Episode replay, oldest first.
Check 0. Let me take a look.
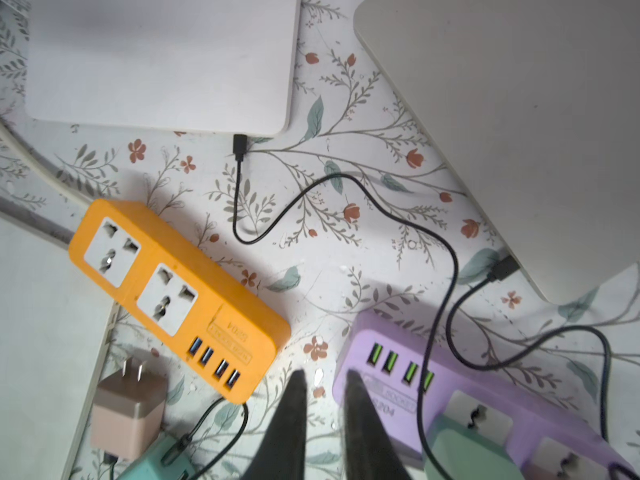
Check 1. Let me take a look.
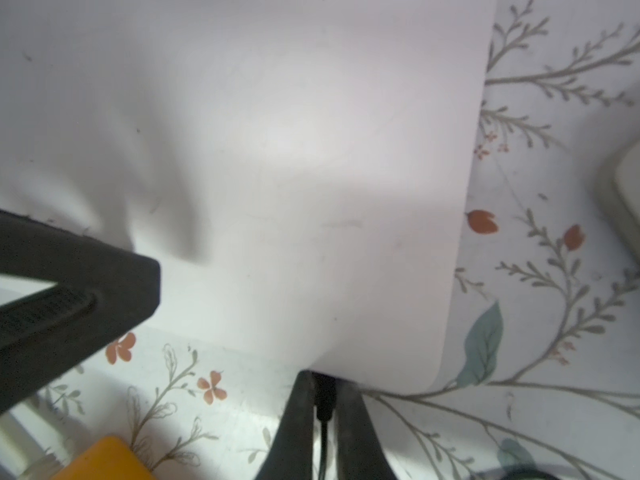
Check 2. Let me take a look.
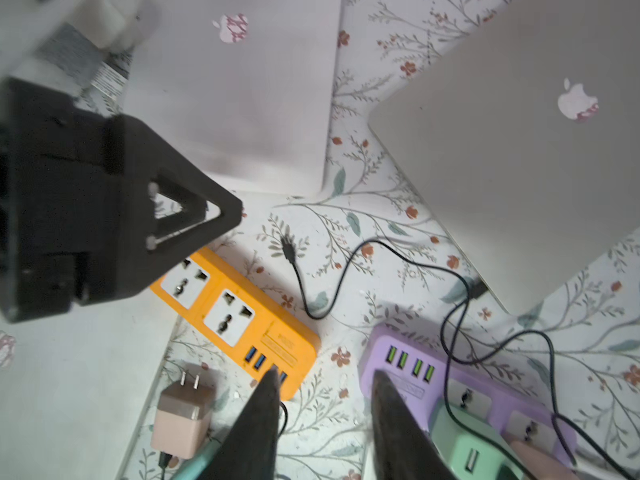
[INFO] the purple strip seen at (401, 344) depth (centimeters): 21
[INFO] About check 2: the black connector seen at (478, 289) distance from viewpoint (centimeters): 23
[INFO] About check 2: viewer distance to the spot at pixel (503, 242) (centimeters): 23
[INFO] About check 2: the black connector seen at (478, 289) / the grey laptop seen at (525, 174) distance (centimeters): 10
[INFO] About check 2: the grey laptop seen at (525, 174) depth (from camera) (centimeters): 23
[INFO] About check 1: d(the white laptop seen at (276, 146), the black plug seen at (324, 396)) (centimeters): 8
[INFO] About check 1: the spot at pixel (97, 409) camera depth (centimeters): 12
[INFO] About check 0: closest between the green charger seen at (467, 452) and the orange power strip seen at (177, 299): green charger
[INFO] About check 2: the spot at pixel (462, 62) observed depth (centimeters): 25
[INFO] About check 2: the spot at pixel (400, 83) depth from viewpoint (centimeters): 26
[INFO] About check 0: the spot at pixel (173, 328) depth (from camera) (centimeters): 18
